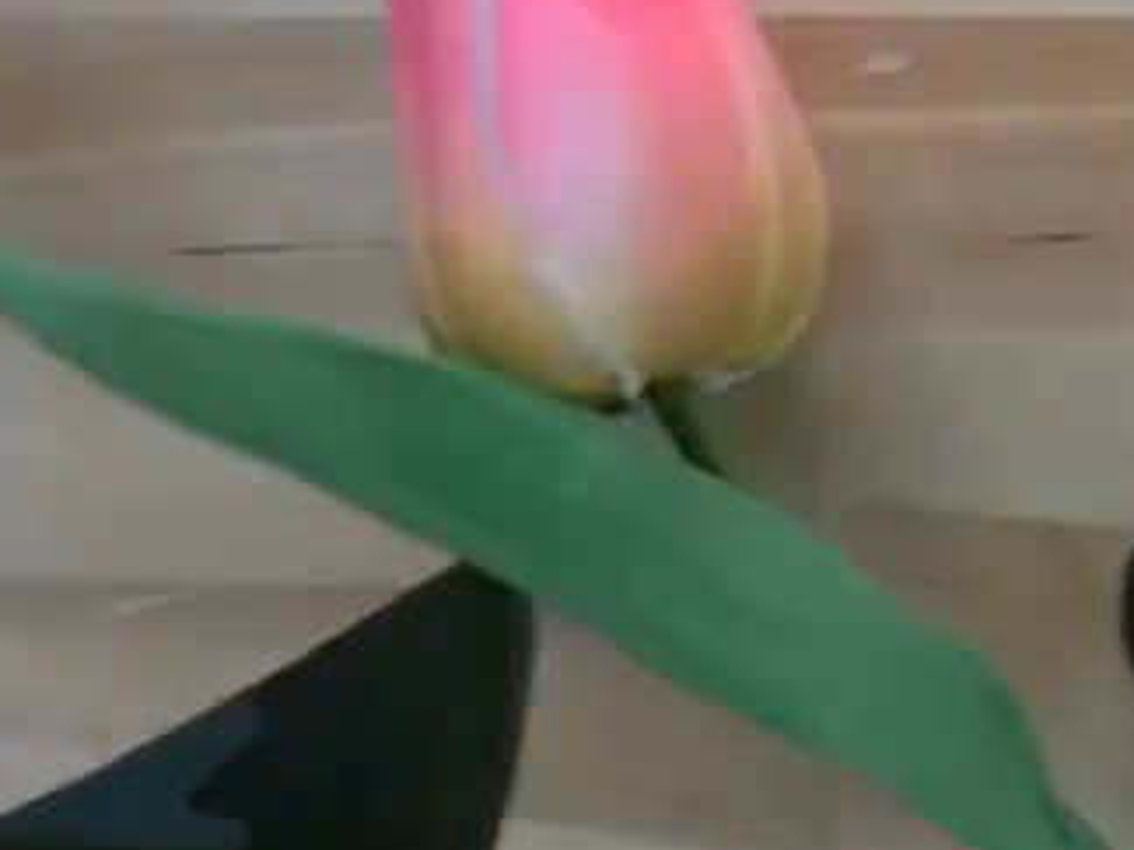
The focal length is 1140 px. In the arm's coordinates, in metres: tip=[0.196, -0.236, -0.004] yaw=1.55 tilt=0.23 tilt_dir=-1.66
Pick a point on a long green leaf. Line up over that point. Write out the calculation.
Long green leaf: pixel (554, 512)
Where the gripper would land: (869, 502)
Offset right in the picture ≈ -0.022 m
Offset up in the picture ≈ 0.014 m
Picture right, in the arm's axes = (cos(yaw), sin(yaw)) = (cos(1.55), sin(1.55)) = (0.021, 1.000)
Picture up, in the arm's axes = (-sin(yaw), cos(yaw)) = (-1.000, 0.021)
Move = offset right × picture right + offset up × picture up = -0.022 × (0.021, 1.000) + 0.014 × (-1.000, 0.021) = (-0.014, -0.022) m
New position = tip + move = (0.196, -0.236) + (-0.014, -0.022) = (0.182, -0.258) m
Distance to move = √((-0.014)² + (-0.022)²) = 0.026 m
Lined up already (within 0.02 m)? 0.026 ≥ 0.02, so no
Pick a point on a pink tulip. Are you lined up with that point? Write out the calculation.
Pink tulip: pixel (607, 89)
Where the gripper would land: (869, 502)
Offset right in the picture ≈ -0.016 m
Offset up in the picture ≈ 0.049 m
Picture right, in the arm's axes = (cos(yaw), sin(yaw)) = (cos(1.55), sin(1.55)) = (0.021, 1.000)
Picture up, in the arm's axes = (-sin(yaw), cos(yaw)) = (-1.000, 0.021)
Move = offset right × picture right + offset up × picture up = -0.016 × (0.021, 1.000) + 0.049 × (-1.000, 0.021) = (-0.049, -0.015) m
New position = tip + move = (0.196, -0.236) + (-0.049, -0.015) = (0.147, -0.251) m
Distance to move = √((-0.049)² + (-0.015)²) = 0.051 m
Lined up (within 0.02 m)? 0.051 ≥ 0.02, so no
